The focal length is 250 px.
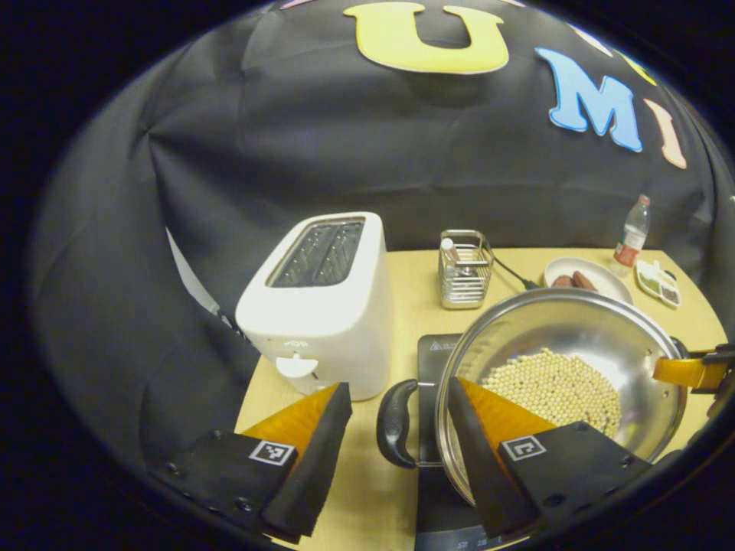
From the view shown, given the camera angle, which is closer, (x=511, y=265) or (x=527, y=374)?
(x=527, y=374)

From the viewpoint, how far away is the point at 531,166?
0.424 meters

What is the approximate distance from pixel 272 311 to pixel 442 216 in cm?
45.2

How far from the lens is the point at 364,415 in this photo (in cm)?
28.9

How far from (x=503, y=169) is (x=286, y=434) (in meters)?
0.608

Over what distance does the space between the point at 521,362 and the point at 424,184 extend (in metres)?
0.438

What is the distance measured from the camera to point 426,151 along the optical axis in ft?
1.452

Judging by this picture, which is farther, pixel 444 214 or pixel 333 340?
pixel 444 214

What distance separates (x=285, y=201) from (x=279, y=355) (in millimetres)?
413

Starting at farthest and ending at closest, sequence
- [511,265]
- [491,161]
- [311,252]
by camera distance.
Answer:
1. [511,265]
2. [491,161]
3. [311,252]

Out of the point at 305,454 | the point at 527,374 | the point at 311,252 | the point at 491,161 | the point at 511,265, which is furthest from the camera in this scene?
the point at 511,265

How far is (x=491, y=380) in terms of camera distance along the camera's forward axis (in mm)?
198

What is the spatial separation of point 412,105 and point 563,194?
448 mm

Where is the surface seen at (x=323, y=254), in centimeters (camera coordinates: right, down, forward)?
(-5.8, -3.1, 31.9)

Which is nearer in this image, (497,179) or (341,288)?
(341,288)

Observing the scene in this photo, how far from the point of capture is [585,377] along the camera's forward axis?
0.532 ft

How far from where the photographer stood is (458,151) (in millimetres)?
433

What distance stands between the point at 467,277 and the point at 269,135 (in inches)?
20.89

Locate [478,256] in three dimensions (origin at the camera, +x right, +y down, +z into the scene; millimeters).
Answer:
(214, -42, 440)

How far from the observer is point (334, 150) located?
44.9cm

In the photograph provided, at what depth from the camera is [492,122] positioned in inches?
14.89

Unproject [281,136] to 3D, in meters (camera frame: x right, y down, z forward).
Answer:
(-0.195, -0.338, 0.426)

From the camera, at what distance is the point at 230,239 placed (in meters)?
0.576
